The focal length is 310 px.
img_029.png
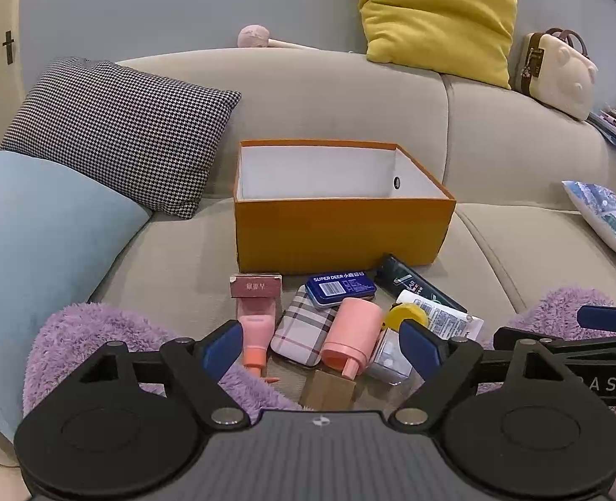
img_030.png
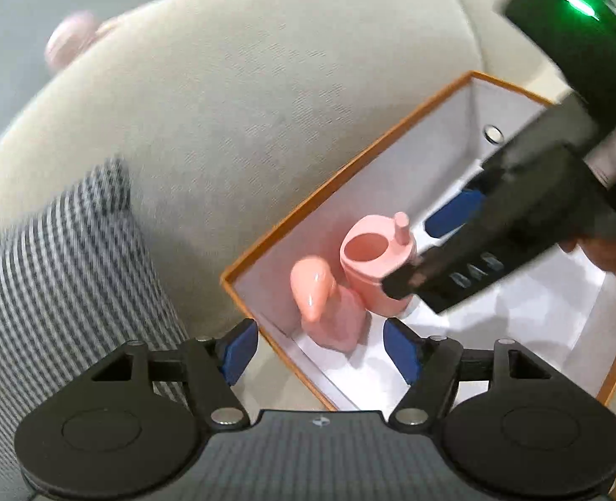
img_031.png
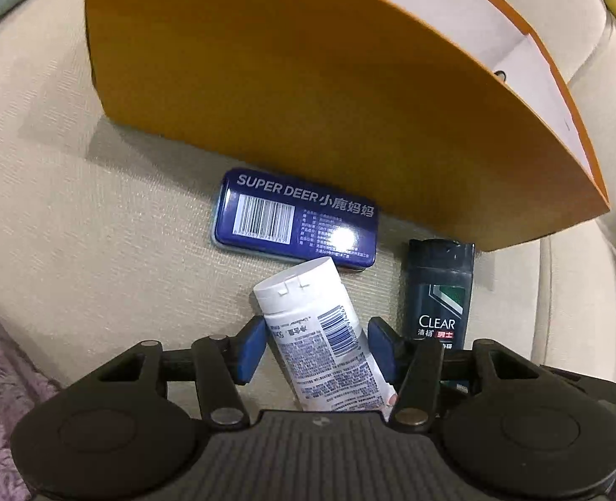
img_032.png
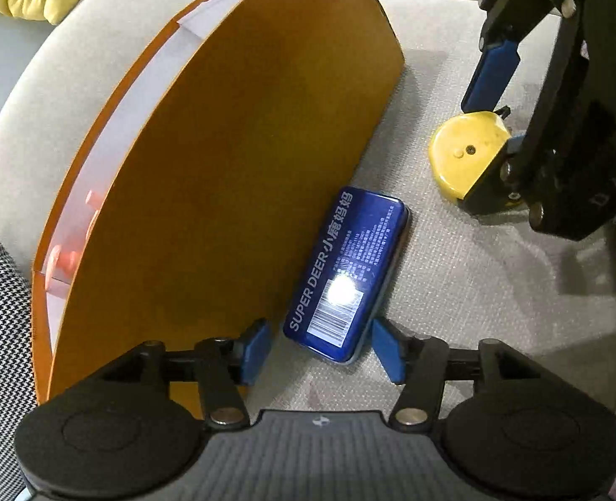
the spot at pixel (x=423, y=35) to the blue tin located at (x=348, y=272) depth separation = 3.4 cm.
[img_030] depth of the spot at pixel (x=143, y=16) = 17.1 cm.
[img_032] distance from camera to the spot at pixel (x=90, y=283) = 8.7 cm.
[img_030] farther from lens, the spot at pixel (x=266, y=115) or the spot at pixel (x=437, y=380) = The spot at pixel (x=266, y=115).
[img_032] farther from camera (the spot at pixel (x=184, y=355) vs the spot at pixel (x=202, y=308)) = The spot at pixel (x=202, y=308).
